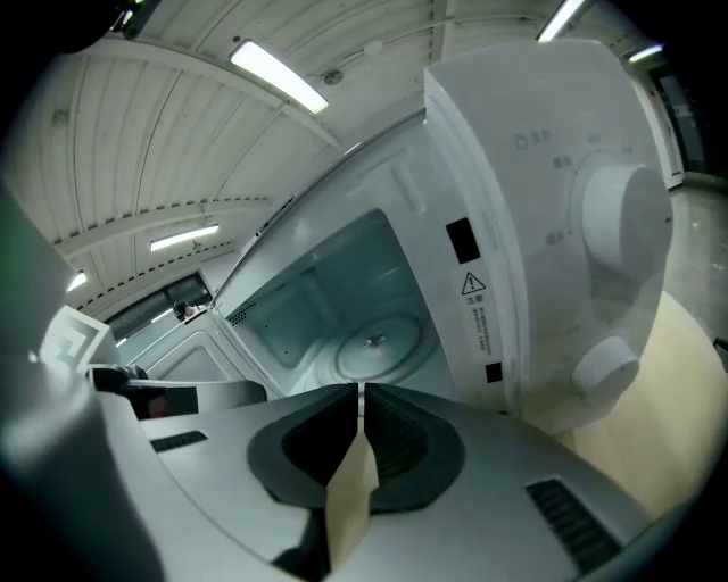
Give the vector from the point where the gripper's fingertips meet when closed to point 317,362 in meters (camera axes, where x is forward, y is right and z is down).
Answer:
(0.237, -0.082, 0.077)

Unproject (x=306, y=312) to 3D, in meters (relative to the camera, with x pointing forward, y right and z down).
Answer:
(0.399, -0.129, 0.029)

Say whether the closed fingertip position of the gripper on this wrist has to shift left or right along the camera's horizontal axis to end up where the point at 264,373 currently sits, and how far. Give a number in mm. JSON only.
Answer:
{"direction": "left", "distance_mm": 160}

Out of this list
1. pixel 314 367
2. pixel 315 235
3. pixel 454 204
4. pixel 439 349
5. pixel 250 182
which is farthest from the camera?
pixel 250 182

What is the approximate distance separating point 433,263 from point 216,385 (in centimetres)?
15.7

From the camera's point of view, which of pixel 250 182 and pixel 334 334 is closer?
pixel 334 334

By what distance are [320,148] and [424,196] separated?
3708mm

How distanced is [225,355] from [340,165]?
11.73 inches

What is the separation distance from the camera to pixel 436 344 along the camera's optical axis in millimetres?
223

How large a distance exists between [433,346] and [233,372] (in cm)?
31.0

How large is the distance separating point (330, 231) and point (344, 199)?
20 millimetres

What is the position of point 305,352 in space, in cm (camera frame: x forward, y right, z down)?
(35.4, -11.9, 11.5)

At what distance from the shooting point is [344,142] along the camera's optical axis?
8.086 feet

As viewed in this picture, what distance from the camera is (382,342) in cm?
30.4

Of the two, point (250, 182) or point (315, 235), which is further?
point (250, 182)

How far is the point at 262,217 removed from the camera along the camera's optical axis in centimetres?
356.0

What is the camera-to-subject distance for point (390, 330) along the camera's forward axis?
32.4 centimetres

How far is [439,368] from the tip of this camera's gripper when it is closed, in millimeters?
128

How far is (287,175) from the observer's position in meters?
2.81

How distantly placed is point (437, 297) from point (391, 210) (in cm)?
5.0

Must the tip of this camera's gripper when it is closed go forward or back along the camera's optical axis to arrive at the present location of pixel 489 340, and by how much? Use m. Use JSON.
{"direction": "back", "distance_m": 0.023}

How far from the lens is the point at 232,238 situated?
12.198ft

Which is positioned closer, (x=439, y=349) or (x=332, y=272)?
(x=439, y=349)

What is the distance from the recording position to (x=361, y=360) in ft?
0.94

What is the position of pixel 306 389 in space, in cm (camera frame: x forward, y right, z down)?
(27.8, -9.5, 15.8)

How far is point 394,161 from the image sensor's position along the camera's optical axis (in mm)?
63

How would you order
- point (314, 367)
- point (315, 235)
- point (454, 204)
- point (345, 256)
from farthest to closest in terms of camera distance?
1. point (345, 256)
2. point (314, 367)
3. point (315, 235)
4. point (454, 204)
